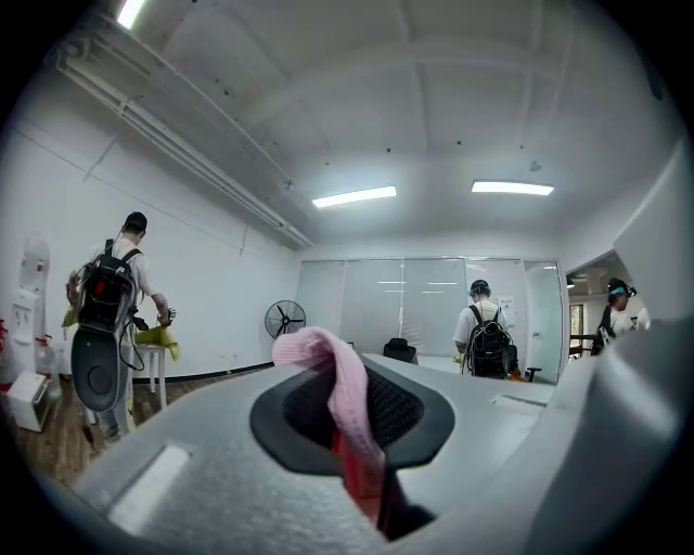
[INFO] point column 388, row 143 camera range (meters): 2.15
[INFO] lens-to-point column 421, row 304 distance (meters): 2.66
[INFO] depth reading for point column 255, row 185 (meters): 2.64
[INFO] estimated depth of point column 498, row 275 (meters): 2.28
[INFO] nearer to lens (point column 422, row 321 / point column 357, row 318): point column 422, row 321
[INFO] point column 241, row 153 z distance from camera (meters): 2.19
